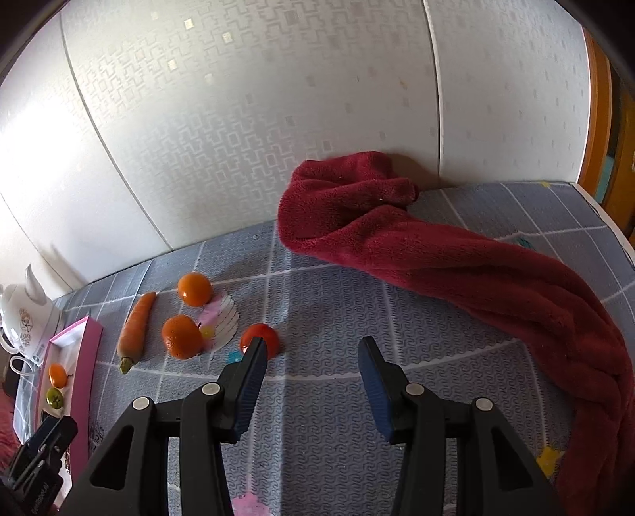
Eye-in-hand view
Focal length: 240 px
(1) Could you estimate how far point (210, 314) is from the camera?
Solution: 22.3 centimetres
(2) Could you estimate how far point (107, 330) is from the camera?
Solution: 24.9 centimetres
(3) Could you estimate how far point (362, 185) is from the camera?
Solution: 18.3 centimetres
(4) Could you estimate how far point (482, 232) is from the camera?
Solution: 20.5 centimetres
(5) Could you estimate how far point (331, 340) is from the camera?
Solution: 17.8 centimetres
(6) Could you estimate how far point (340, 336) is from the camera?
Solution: 17.9 centimetres
